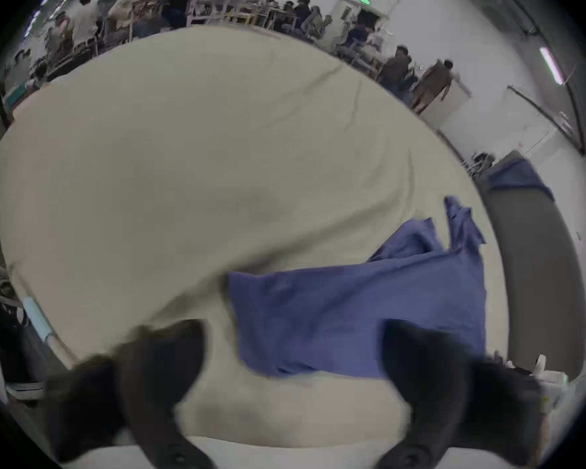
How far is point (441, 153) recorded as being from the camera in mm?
730

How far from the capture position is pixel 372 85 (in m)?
0.729

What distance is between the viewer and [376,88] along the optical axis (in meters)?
0.722

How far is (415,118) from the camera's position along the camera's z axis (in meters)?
0.809

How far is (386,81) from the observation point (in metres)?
2.659

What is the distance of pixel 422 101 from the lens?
440.5cm
